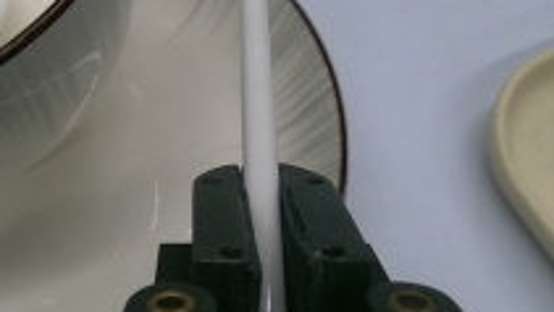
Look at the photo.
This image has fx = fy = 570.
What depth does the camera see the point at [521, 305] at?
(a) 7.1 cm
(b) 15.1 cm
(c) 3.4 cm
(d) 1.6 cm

(b) 15.1 cm

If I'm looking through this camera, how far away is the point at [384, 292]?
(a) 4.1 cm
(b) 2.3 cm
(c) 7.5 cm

(c) 7.5 cm

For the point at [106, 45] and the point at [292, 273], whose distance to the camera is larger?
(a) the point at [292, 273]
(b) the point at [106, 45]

(b) the point at [106, 45]

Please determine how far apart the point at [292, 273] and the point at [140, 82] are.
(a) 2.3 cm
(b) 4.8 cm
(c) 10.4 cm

(c) 10.4 cm

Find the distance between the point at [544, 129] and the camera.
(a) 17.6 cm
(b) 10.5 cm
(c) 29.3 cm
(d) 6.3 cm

(a) 17.6 cm

